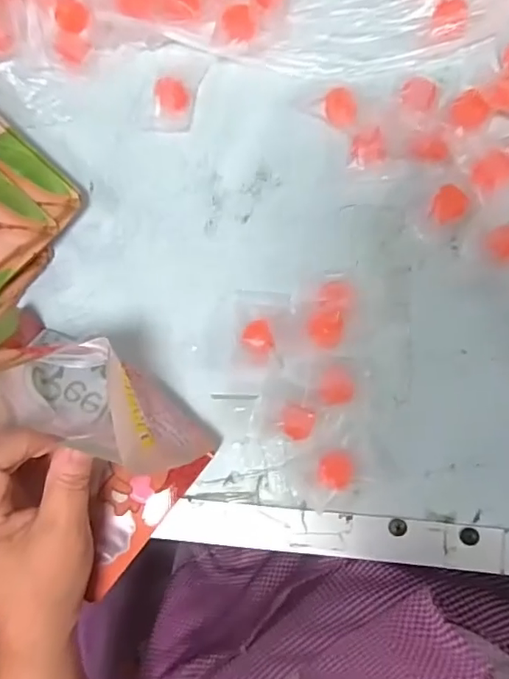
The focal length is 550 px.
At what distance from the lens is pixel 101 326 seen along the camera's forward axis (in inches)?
13.67

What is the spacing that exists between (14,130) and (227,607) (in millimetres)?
351

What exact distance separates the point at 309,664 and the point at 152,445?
142mm

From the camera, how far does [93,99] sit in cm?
36.5

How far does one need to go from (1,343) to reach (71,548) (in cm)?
11.9

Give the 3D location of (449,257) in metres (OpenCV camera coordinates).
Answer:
(0.114, -0.047, 0.324)

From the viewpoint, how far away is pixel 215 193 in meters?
0.349

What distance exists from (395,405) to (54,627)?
22.3 cm

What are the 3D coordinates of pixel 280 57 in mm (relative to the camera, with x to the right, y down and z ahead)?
(16, -174, 350)

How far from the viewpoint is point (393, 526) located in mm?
311

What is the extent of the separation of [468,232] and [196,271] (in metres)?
0.162

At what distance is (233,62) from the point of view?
35.1cm

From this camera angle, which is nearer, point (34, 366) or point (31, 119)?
point (34, 366)

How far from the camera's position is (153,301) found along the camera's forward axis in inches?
13.53

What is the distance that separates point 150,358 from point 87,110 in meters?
0.170

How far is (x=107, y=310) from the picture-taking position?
34.8cm

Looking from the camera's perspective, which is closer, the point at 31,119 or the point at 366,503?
the point at 366,503

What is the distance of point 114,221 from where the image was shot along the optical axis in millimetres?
355

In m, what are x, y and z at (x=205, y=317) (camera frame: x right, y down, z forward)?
(-0.030, -0.013, 0.338)

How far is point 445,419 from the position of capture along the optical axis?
318 mm
